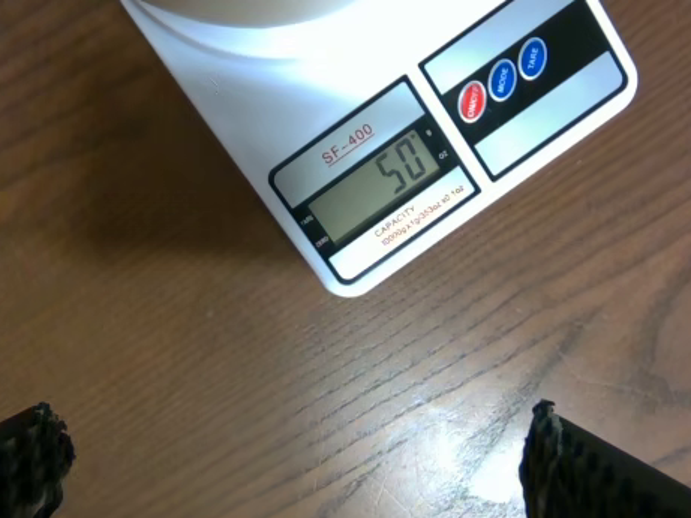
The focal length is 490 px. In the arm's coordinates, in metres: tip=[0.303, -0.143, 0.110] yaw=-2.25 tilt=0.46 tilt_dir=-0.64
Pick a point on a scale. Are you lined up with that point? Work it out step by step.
Scale: at (387, 107)
Where the gripper would land: (302, 346)
Offset right in the image ≈ 0.033 m
Offset up in the image ≈ 0.098 m
Image right, in the arm's axes = (cos(yaw), sin(yaw)) = (cos(-2.25), sin(-2.25)) = (-0.628, -0.778)
Image up, in the arm's axes = (-sin(yaw), cos(yaw)) = (0.778, -0.628)
Move = offset right × image right + offset up × image up = 0.033 × (-0.628, -0.778) + 0.098 × (0.778, -0.628) = (0.056, -0.087) m
New position = tip + move = (0.303, -0.143) + (0.056, -0.087) = (0.359, -0.230) m
Length of the move = √(0.056² + (-0.087)²) = 0.103 m
Lined up (within 0.02 m)? 0.103 ≥ 0.02, so no
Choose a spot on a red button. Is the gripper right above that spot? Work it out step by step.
Red button: at (472, 96)
Where the gripper would land: (302, 346)
Offset right in the image ≈ 0.067 m
Offset up in the image ≈ 0.104 m
Image right, in the arm's axes = (cos(yaw), sin(yaw)) = (cos(-2.25), sin(-2.25)) = (-0.628, -0.778)
Image up, in the arm's axes = (-sin(yaw), cos(yaw)) = (0.778, -0.628)
Move = offset right × image right + offset up × image up = 0.067 × (-0.628, -0.778) + 0.104 × (0.778, -0.628) = (0.039, -0.117) m
New position = tip + move = (0.303, -0.143) + (0.039, -0.117) = (0.342, -0.260) m
Length of the move = √(0.039² + (-0.117)²) = 0.123 m
Lined up (within 0.02 m)? 0.123 ≥ 0.02, so no
